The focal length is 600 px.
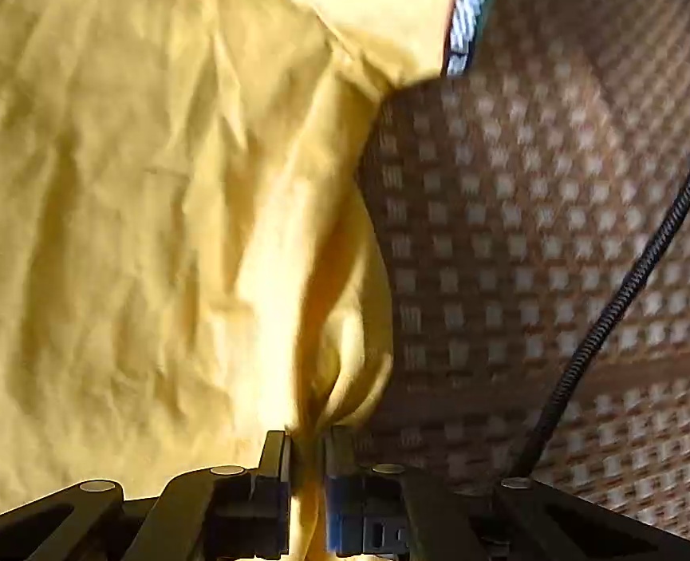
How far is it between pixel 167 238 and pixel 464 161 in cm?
12.8

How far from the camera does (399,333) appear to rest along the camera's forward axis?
0.217 metres

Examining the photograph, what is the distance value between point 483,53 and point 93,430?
23.5 cm

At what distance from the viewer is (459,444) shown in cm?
21.2

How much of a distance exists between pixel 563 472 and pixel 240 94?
0.646 feet

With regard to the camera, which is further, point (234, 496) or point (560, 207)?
point (560, 207)

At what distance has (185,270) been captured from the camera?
19.2 centimetres

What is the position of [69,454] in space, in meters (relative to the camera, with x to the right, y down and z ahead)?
(-0.085, 0.053, 0.164)

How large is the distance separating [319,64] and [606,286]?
0.519 ft

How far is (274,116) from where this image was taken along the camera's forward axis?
0.719 ft

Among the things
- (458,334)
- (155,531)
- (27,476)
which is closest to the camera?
(155,531)

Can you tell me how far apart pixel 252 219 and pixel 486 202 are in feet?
0.331

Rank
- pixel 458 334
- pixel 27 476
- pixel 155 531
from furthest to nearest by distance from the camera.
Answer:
pixel 458 334
pixel 27 476
pixel 155 531

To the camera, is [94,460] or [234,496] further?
[94,460]

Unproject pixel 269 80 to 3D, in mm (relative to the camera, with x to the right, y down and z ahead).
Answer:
(-29, -79, 224)

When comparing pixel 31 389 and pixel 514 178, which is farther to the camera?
pixel 514 178

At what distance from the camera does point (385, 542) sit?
0.100 metres

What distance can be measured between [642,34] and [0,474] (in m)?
0.401

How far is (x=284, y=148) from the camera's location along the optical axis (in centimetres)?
21.6

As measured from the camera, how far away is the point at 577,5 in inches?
12.05

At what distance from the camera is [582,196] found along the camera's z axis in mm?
263

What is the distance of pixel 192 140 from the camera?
20.8 cm

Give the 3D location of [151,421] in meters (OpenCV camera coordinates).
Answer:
(-0.060, 0.044, 0.174)
